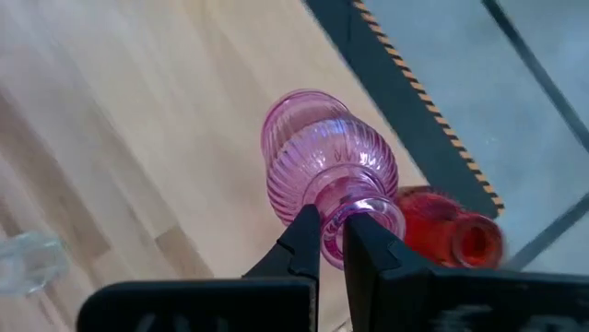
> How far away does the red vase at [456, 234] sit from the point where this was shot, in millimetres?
134 millimetres
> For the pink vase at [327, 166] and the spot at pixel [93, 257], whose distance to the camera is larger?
The spot at pixel [93, 257]
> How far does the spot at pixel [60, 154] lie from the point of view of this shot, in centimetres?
37.3 centimetres
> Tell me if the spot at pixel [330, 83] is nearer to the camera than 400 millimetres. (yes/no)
Yes
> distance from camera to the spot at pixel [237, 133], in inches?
10.0 inches
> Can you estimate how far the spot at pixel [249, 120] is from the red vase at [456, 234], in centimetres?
18.0 centimetres
